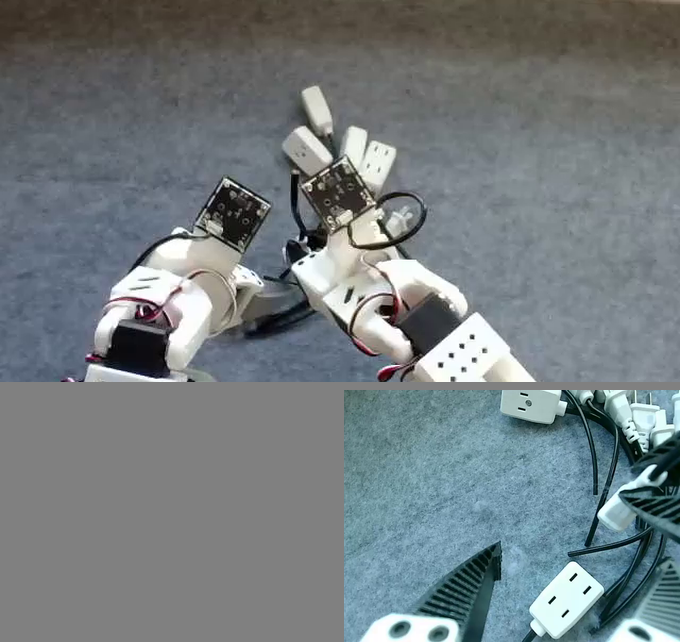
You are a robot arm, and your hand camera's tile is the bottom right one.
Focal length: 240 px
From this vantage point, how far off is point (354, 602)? around 0.222 m
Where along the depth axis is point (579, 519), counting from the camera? around 0.187 m
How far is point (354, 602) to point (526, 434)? around 0.224 m
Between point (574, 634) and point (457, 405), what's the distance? around 0.237 m
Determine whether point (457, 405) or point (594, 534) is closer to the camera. point (594, 534)
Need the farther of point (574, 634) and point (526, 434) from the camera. point (526, 434)
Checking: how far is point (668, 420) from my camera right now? around 0.187 m
